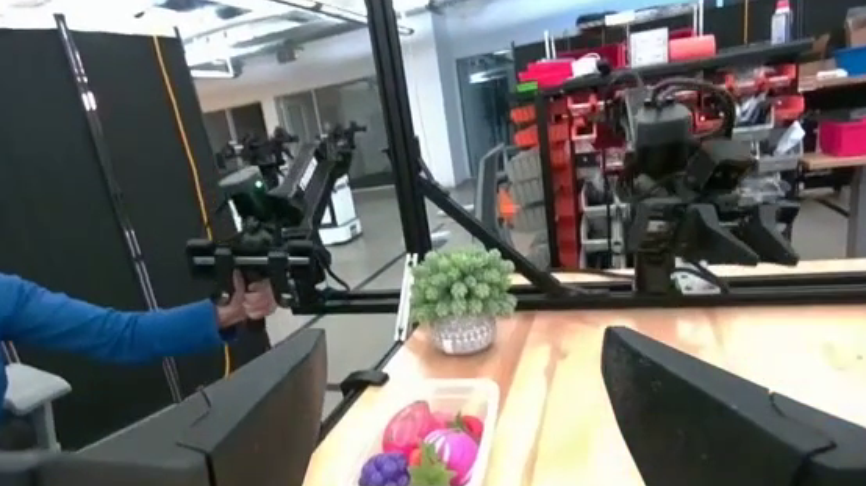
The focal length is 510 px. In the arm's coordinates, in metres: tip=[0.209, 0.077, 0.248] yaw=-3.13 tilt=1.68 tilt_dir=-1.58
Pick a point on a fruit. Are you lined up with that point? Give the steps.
Fruit: pixel (386, 469)
Going straight down, the gripper lands: below the picture
Error right in the picture ≈ -0.073 m
Error up in the picture ≈ 0.257 m
Picture right, in the arm's axes = (cos(yaw), sin(yaw)) = (cos(-3.13), sin(-3.13)) = (-1.000, -0.012)
Picture up, in the arm's axes = (-sin(yaw), cos(yaw)) = (0.012, -1.000)
Move = error right × picture right + error up × picture up = -0.073 × (-1.000, -0.012) + 0.257 × (0.012, -1.000) = (0.076, -0.256) m
New position = tip + move = (0.209, 0.077) + (0.076, -0.256) = (0.285, -0.179) m
Distance to move = √(0.076² + (-0.256)²) = 0.267 m
Lined up (within 0.02 m)? 0.267 ≥ 0.02, so no
